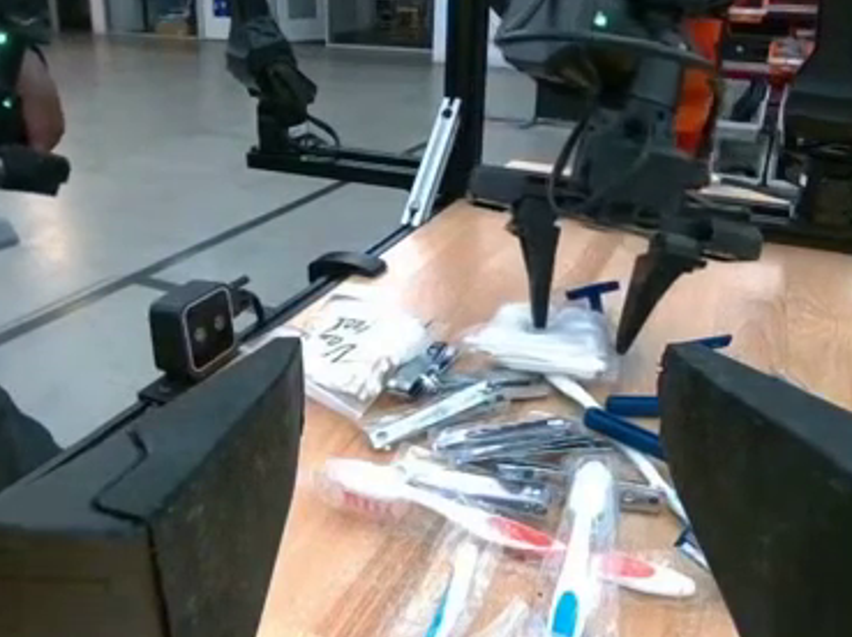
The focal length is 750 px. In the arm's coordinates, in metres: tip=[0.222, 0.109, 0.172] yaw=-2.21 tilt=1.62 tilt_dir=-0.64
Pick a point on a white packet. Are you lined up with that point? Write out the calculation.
White packet: pixel (550, 349)
Spot straight below the gripper: below the image
Gap right in the image: about 0.083 m
Gap up in the image: about 0.323 m
Image right, in the arm's axes = (cos(yaw), sin(yaw)) = (cos(-2.21), sin(-2.21)) = (-0.597, -0.803)
Image up, in the arm's axes = (-sin(yaw), cos(yaw)) = (0.803, -0.597)
Move = gap right * image right + gap up * image up = 0.083 * (-0.597, -0.803) + 0.323 * (0.803, -0.597) = (0.210, -0.259) m
New position = tip + move = (0.222, 0.109) + (0.210, -0.259) = (0.432, -0.150) m
Length of the move = sqrt(0.210^2 + (-0.259)^2) = 0.333 m
Lined up (within 0.02 m)? 0.333 >= 0.02, so no
